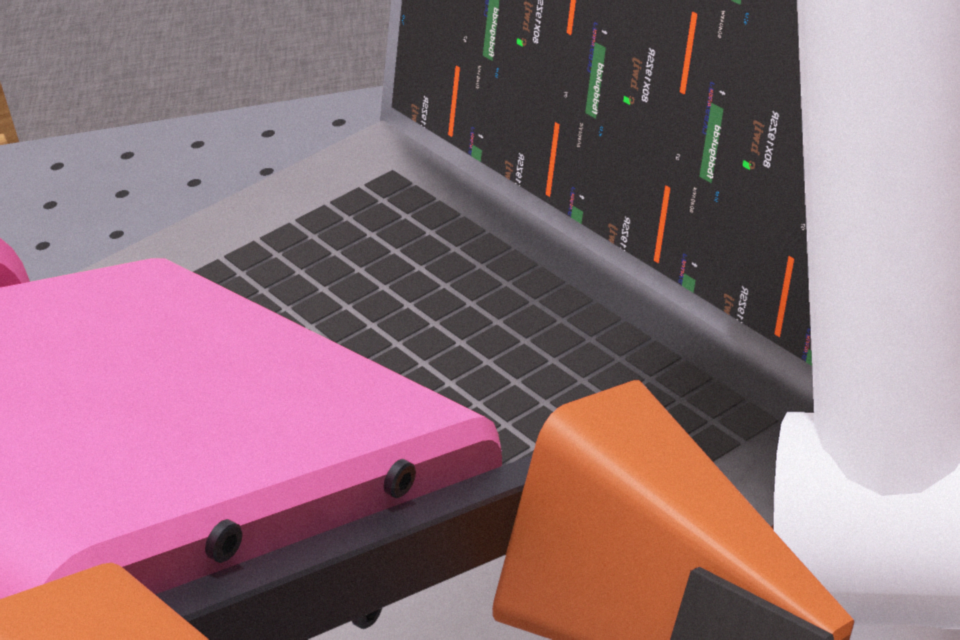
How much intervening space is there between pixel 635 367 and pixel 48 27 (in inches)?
73.45

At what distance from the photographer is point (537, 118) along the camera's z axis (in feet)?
3.268

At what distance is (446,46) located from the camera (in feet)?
3.418

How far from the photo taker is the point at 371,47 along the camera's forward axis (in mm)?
2504

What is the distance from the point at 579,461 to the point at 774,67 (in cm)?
58.9

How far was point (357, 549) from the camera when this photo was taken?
10.89 inches

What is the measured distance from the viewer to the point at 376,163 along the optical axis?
1.065m

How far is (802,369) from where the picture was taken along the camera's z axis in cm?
88.8

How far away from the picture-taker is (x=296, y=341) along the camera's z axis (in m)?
0.315

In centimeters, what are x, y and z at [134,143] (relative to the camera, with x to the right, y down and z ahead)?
(-17.1, -8.7, 113.7)

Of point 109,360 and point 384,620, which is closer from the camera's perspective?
point 109,360

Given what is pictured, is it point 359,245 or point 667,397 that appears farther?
point 359,245

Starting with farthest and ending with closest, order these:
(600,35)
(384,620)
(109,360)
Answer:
(600,35) → (384,620) → (109,360)

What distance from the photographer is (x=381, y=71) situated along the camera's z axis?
2.459 meters

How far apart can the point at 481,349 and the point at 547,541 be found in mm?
631

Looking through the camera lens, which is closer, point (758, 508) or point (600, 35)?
point (758, 508)

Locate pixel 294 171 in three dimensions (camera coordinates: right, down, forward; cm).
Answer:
(-8.6, -6.9, 107.0)

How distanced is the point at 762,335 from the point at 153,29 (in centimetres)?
180.9

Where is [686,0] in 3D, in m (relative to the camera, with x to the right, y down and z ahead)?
(0.081, -0.126, 0.904)

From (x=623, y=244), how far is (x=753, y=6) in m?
0.133

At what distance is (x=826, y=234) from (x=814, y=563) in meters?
0.089

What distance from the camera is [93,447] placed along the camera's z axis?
0.880 feet

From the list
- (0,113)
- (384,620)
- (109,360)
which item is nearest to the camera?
(109,360)
